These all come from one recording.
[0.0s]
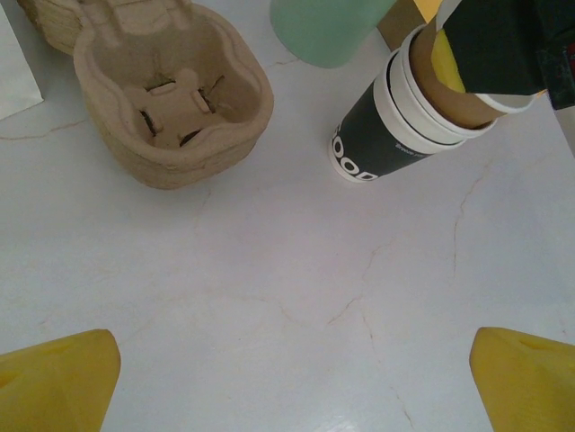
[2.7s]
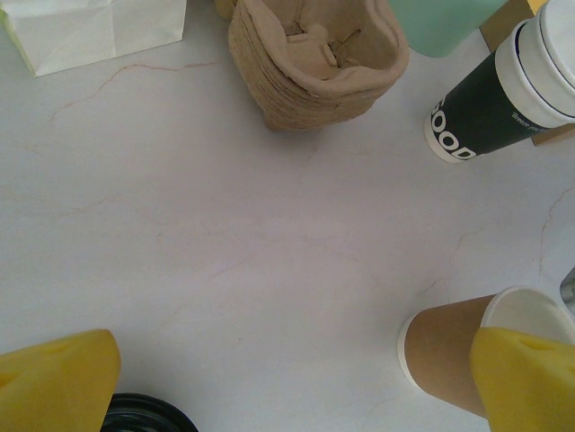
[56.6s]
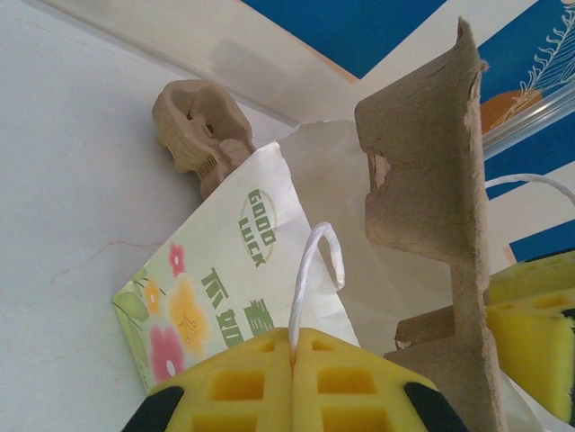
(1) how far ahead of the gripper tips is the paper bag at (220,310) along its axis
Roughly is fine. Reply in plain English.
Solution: I'd say 4in.
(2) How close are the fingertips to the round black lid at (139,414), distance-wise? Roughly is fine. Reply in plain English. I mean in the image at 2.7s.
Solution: Around 5in to the round black lid at (139,414).
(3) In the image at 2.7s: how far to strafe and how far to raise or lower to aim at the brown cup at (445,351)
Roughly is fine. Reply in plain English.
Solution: Shift it 4in right and 4in down.
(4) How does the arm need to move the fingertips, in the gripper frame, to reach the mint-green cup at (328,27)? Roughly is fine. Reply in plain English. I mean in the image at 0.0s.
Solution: You'd move 1in right, 3in up and 12in forward.
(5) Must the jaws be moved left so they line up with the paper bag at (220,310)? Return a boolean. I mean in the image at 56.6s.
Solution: True
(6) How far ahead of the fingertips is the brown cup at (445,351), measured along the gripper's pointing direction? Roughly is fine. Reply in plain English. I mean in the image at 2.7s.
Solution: That'd be 4in.
